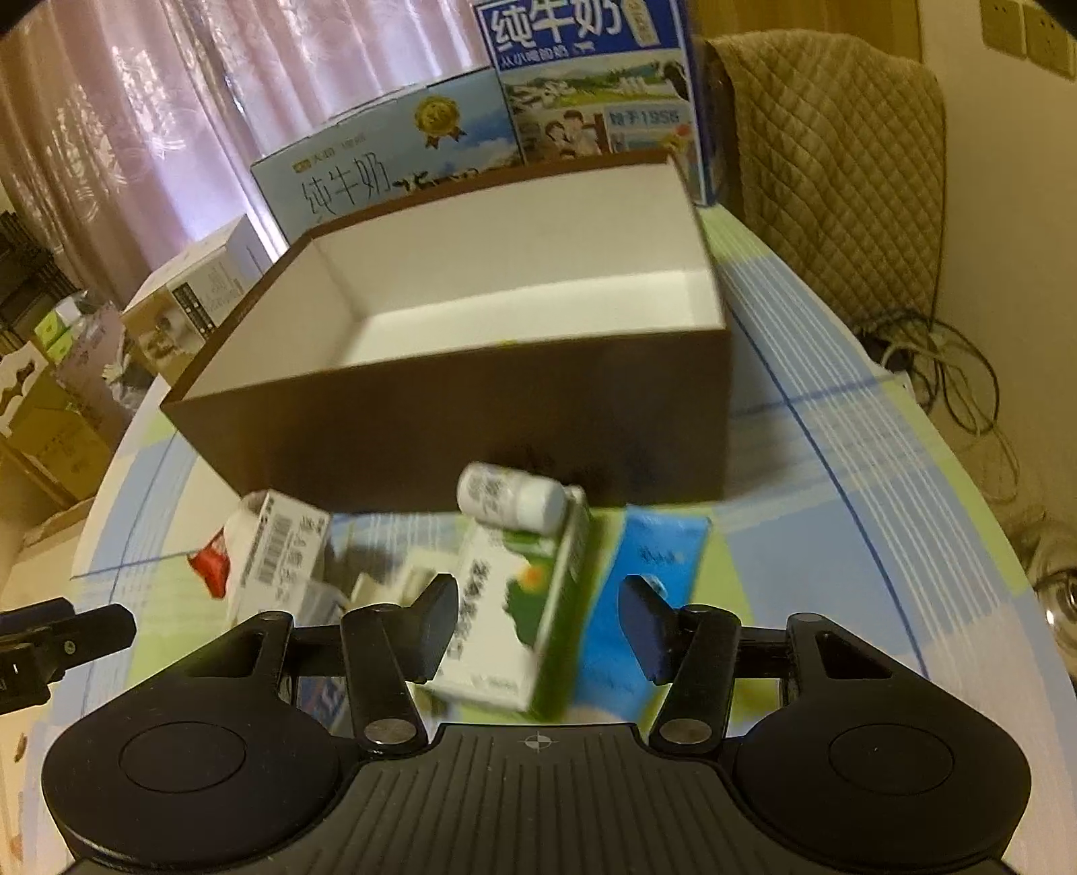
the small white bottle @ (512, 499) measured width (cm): 3
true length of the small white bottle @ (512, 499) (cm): 5
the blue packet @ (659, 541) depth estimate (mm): 252
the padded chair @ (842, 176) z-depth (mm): 518
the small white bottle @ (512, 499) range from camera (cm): 23
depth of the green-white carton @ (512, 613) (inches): 9
